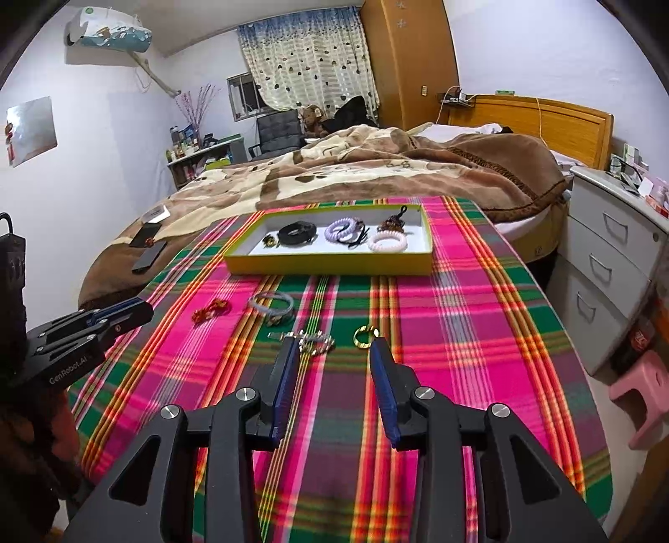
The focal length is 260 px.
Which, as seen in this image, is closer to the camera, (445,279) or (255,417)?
(255,417)

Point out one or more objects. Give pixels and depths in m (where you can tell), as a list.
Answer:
- grey hair tie (271, 303)
- gold ring (364, 336)
- silver chain (311, 340)
- red bead bracelet (211, 310)
- yellow tray (330, 264): 0.309 m
- pink stool (644, 388)

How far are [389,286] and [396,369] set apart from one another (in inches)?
7.89

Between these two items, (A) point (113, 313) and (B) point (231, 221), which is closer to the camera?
(A) point (113, 313)

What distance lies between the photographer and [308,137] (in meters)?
2.282

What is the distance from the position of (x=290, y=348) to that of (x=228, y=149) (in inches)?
103.58

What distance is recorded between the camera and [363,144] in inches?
48.34

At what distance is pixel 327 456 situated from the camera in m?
0.147

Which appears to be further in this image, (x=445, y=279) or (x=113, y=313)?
(x=445, y=279)

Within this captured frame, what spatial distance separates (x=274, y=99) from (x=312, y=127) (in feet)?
1.727

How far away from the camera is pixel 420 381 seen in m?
0.185

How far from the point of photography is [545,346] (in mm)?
176

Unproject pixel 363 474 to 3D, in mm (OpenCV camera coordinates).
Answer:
(20, 128, 133)

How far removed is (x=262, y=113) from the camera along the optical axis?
7.385ft

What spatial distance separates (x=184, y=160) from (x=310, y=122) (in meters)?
1.339

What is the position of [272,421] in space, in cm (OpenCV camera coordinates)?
(-1.9, 4.4, 7.0)

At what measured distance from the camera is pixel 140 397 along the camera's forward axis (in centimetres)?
19.4

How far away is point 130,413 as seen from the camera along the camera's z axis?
0.577 ft
